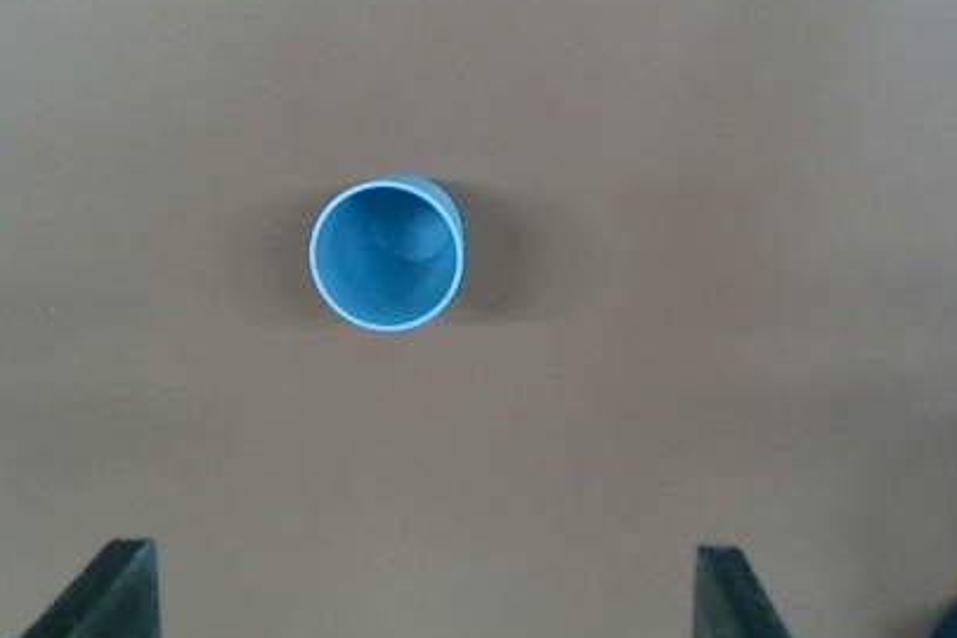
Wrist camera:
Prompt: Would you say the light blue cup at (386,242) is less than 0.2 meters from the gripper's fingertips? Reply YES or NO.
Response: NO

